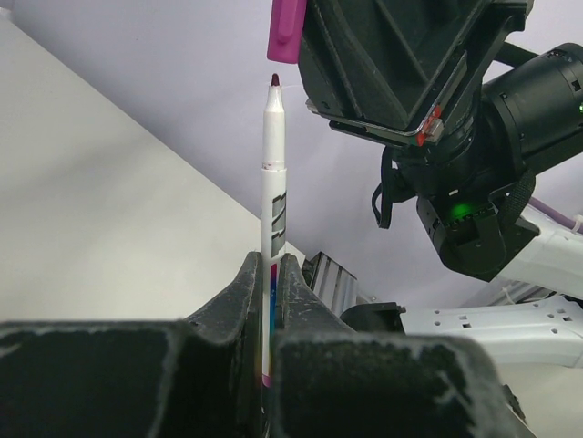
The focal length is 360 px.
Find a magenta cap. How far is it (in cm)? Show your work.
Position in the image: (288, 13)
Opposite edges: (271, 28), (301, 32)
Size in pixels = sqrt((301 - 271)**2 + (32 - 28)**2) = 30 px
Physical size ~ 1.0 cm
Distance = focal length * physical size / size in pixels = 360 * 1.0 / 30 = 12.0 cm
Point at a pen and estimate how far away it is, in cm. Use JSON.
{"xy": [274, 192], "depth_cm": 13.1}
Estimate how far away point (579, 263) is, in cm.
29.1
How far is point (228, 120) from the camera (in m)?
0.62
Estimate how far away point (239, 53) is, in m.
0.57
